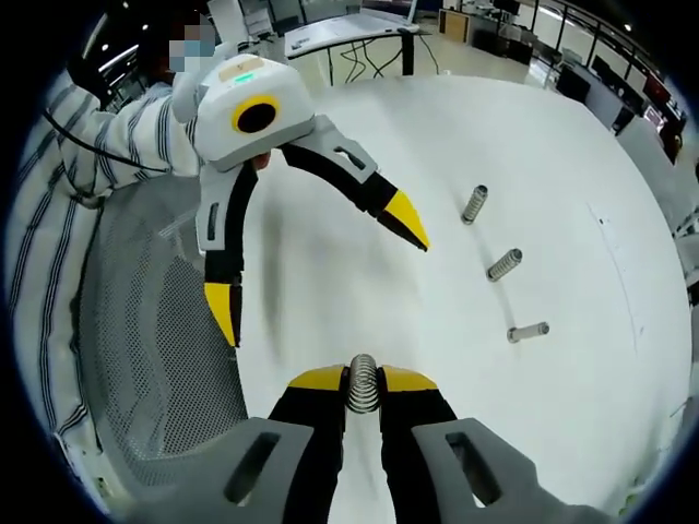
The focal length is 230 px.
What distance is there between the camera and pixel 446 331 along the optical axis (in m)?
0.210

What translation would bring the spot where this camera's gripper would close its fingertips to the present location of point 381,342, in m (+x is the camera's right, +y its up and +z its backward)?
(0.018, -0.011, -0.088)

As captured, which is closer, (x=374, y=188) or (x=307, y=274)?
(x=374, y=188)

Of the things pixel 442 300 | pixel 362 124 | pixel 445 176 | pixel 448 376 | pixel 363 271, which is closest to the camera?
pixel 448 376

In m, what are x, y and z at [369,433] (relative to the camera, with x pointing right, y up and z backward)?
(0.010, -0.161, -0.180)

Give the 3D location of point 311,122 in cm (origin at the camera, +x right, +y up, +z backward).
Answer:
(-3.2, 9.9, -13.4)

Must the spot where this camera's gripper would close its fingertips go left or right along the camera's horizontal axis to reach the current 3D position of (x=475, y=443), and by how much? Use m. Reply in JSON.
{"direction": "right", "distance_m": 0.028}

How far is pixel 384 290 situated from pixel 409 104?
36.5 centimetres

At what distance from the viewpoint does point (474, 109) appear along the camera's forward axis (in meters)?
0.343

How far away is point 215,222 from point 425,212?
0.721ft

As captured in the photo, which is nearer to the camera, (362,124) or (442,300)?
(442,300)

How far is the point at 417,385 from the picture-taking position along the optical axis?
0.084 m

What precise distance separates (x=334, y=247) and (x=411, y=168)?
152 mm

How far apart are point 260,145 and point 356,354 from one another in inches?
7.68

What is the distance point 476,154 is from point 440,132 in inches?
2.79

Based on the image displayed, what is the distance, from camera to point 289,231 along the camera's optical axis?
0.889 feet

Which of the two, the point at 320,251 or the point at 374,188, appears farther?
the point at 320,251

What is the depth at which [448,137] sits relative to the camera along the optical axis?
31.1 centimetres

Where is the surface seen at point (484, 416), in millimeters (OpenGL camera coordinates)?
(126, -151, -171)

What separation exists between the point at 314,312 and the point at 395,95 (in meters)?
0.439

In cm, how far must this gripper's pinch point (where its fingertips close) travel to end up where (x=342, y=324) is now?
10.1

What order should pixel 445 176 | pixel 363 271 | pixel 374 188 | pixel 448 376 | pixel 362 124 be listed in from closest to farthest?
1. pixel 374 188
2. pixel 448 376
3. pixel 363 271
4. pixel 445 176
5. pixel 362 124

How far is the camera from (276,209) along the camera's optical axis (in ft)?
0.942

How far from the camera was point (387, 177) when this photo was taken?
0.941 feet

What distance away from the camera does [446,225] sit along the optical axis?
252 millimetres

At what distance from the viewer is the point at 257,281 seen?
25.2 cm

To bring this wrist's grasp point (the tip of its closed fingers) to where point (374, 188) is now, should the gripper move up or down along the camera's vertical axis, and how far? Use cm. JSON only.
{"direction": "up", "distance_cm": 11.7}
